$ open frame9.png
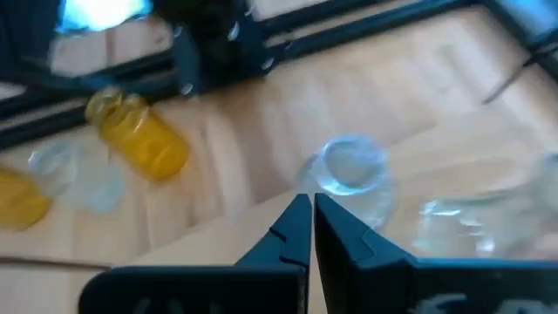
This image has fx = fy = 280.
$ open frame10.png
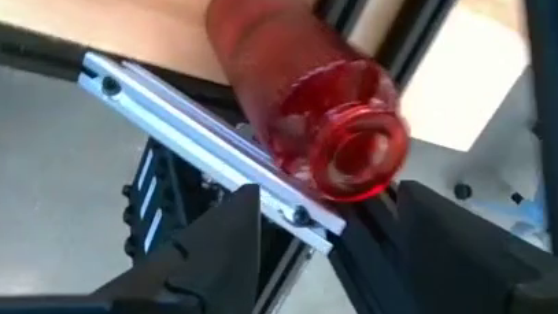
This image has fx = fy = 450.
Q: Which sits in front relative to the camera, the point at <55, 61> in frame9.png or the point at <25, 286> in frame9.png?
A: point at <25, 286> in frame9.png
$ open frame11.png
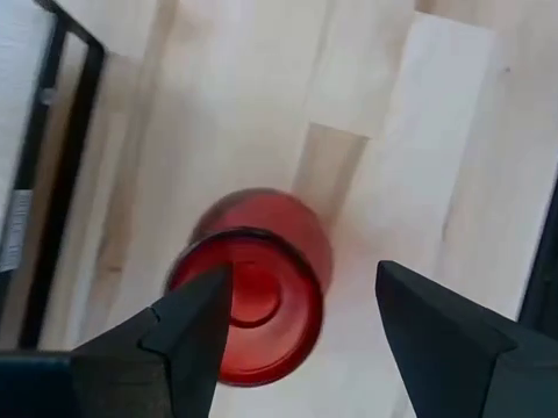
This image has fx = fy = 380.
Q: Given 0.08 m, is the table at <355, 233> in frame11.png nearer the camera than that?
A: No
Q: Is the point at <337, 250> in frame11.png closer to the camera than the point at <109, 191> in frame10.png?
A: Yes
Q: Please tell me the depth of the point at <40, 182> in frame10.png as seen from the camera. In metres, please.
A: 1.224
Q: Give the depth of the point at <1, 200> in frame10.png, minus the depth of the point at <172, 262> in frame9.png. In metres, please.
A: 0.979
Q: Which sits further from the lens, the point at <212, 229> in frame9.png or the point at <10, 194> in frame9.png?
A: point at <10, 194> in frame9.png
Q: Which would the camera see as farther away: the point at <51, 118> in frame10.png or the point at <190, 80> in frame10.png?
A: point at <51, 118> in frame10.png
